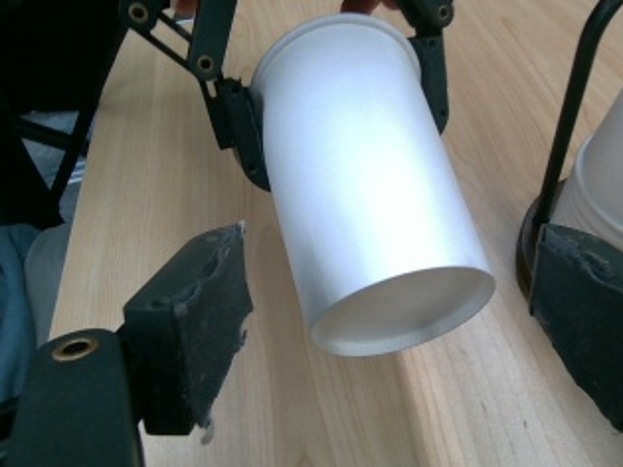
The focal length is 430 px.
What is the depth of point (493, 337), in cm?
20.3
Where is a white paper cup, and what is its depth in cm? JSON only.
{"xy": [388, 264], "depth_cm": 10.1}
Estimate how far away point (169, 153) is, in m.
0.308
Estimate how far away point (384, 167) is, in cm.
11.5
